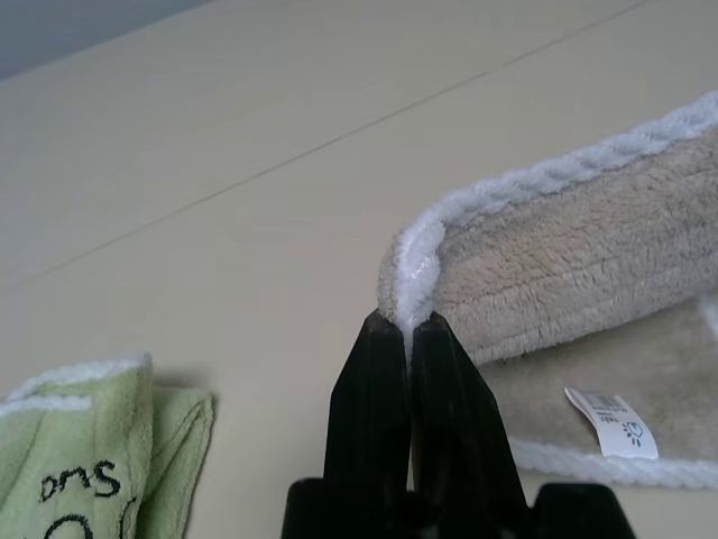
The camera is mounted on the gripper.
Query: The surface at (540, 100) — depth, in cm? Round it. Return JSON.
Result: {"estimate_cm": 37}
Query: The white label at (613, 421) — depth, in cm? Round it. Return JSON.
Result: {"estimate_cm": 18}
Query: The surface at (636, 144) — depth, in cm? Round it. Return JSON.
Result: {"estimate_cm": 13}
